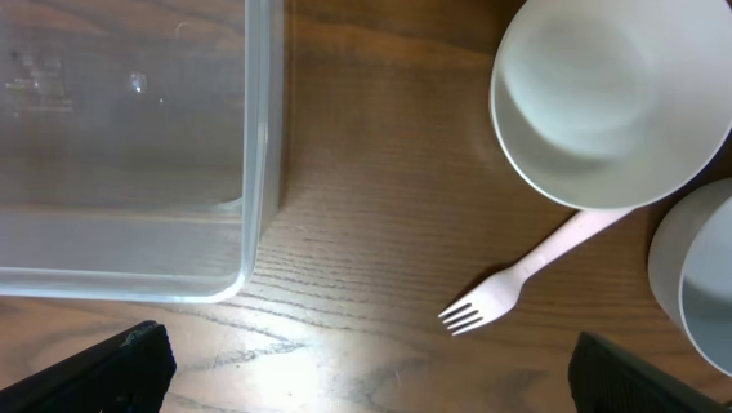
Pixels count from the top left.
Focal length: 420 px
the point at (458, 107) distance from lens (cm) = 24.9
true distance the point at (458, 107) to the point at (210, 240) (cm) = 17.3
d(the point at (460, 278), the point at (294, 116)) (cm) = 14.4
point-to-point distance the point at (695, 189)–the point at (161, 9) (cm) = 33.6
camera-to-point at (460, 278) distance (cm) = 26.7
